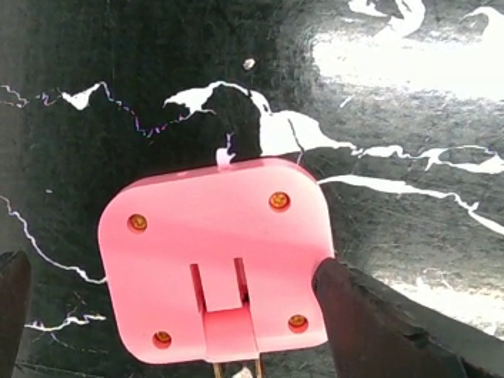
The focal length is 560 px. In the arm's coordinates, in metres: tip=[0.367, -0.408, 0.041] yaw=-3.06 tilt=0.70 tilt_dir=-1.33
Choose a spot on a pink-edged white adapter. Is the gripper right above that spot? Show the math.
Pink-edged white adapter: at (213, 251)
Where the gripper would land: (179, 266)
Error right in the picture: about 0.009 m
Error up in the picture: about 0.004 m
Picture right, in the arm's axes = (cos(yaw), sin(yaw)) = (cos(-3.06), sin(-3.06)) = (-0.997, -0.082)
Picture up, in the arm's axes = (-sin(yaw), cos(yaw)) = (0.082, -0.997)
Move = error right * picture right + error up * picture up = 0.009 * (-0.997, -0.082) + 0.004 * (0.082, -0.997) = (-0.009, -0.005) m
New position = tip + move = (0.367, -0.408) + (-0.009, -0.005) = (0.358, -0.413) m
Distance to move = sqrt((-0.009)^2 + (-0.005)^2) = 0.010 m
Lined up (within 0.02 m)? 0.010 < 0.02, so yes
